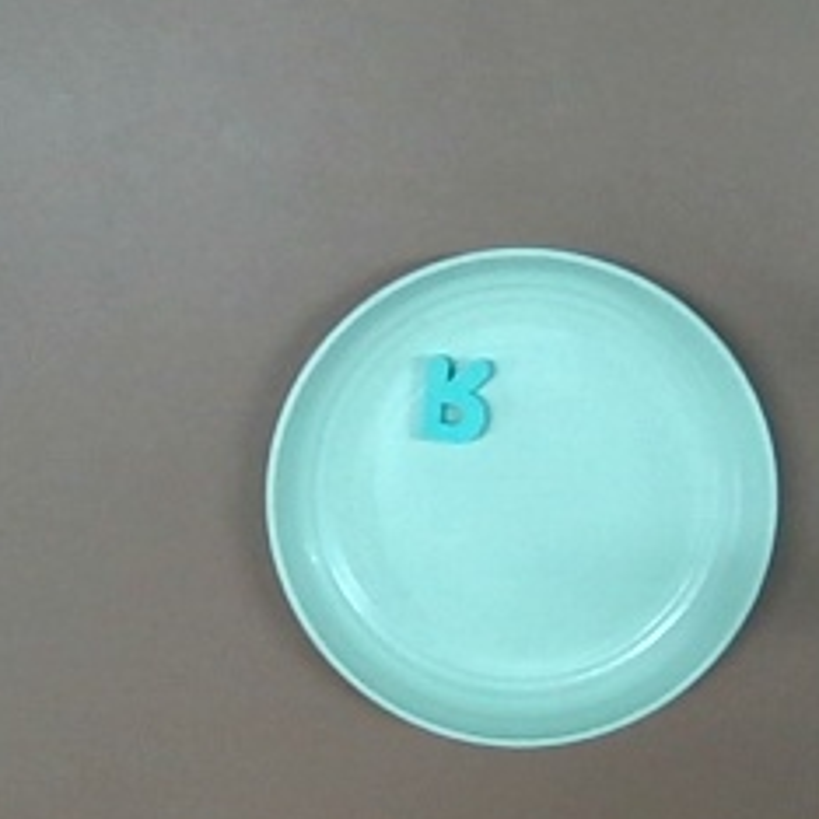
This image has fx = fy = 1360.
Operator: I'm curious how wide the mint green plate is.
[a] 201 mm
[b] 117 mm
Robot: [a] 201 mm
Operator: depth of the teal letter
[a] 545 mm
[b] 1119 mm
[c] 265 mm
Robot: [a] 545 mm
